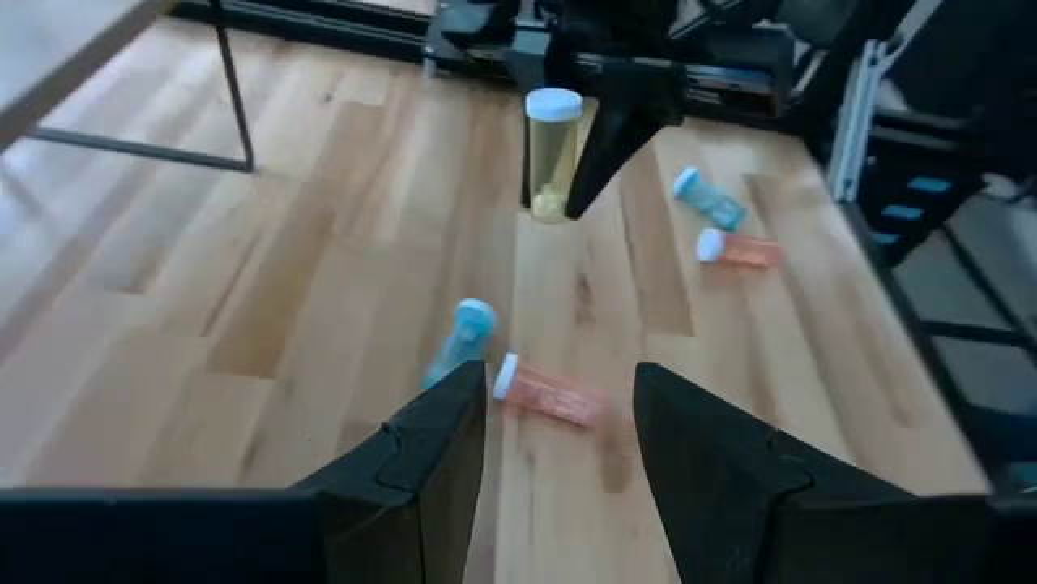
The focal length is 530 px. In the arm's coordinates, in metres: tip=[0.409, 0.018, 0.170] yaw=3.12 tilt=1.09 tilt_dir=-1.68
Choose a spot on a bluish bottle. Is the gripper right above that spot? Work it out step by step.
Bluish bottle: pixel (462, 333)
Where the gripper would land: below the picture
Gap right in the picture ≈ -0.019 m
Gap up in the picture ≈ 0.137 m
Picture right, in the arm's axes = (cos(yaw), sin(yaw)) = (cos(3.12), sin(3.12)) = (-1.000, 0.022)
Picture up, in the arm's axes = (-sin(yaw), cos(yaw)) = (-0.022, -1.000)
Move = gap right * picture right + gap up * picture up = -0.019 * (-1.000, 0.022) + 0.137 * (-0.022, -1.000) = (0.016, -0.137) m
Target = tip + move = (0.409, 0.018) + (0.016, -0.137) = (0.425, -0.119) m
Length of the move = sqrt(0.016^2 + (-0.137)^2) = 0.138 m
Lined up (within 0.02 m)? 0.138 >= 0.02, so no
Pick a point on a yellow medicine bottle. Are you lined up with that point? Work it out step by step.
Yellow medicine bottle: pixel (551, 154)
Where the gripper would land: below the picture
Gap right in the picture ≈ 0.014 m
Gap up in the picture ≈ 0.170 m
Picture right, in the arm's axes = (cos(yaw), sin(yaw)) = (cos(3.12), sin(3.12)) = (-1.000, 0.022)
Picture up, in the arm's axes = (-sin(yaw), cos(yaw)) = (-0.022, -1.000)
Move = gap right * picture right + gap up * picture up = 0.014 * (-1.000, 0.022) + 0.170 * (-0.022, -1.000) = (-0.018, -0.170) m
Target = tip + move = (0.409, 0.018) + (-0.018, -0.170) = (0.391, -0.152) m
Length of the move = sqrt((-0.018)^2 + (-0.170)^2) = 0.171 m
Lined up (within 0.02 m)? 0.171 >= 0.02, so no
